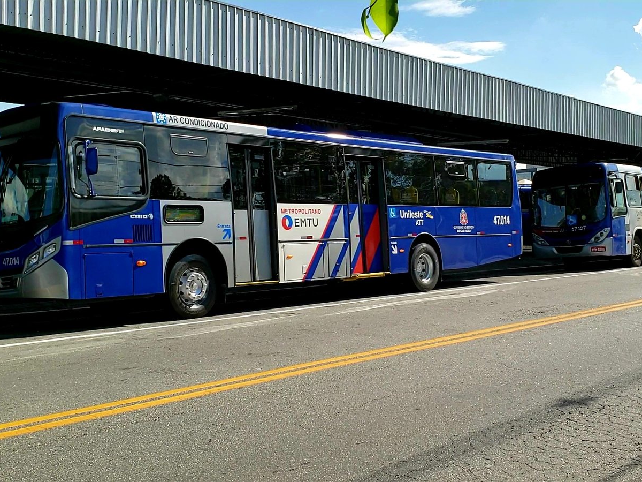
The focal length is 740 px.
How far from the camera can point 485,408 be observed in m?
5.77

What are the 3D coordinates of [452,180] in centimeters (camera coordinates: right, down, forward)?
(305, -140, 1690)

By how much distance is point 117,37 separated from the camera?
44.7 feet

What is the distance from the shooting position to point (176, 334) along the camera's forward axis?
9942 mm

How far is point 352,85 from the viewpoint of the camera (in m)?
18.2

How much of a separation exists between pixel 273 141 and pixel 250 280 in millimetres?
2586

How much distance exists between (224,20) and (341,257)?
5546mm

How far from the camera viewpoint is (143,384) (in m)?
6.77

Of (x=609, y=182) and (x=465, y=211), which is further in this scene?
(x=609, y=182)

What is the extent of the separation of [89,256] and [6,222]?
1.31 metres

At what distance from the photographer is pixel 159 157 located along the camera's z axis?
464 inches

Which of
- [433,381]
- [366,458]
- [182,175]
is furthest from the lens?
[182,175]

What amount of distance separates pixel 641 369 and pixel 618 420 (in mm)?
2027

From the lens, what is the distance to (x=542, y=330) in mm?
9727

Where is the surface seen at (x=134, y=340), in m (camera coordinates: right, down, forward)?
(-2.37, 1.27, 9.50)

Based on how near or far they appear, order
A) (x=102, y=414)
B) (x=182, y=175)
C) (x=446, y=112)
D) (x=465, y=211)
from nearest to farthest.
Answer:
(x=102, y=414), (x=182, y=175), (x=465, y=211), (x=446, y=112)

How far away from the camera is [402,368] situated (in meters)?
7.30

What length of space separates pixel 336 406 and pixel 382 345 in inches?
112

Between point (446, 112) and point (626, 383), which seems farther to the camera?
point (446, 112)

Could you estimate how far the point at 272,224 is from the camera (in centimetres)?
1318

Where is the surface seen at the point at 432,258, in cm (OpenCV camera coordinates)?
(250, 40, 1640)

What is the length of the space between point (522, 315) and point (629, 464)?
22.7 feet
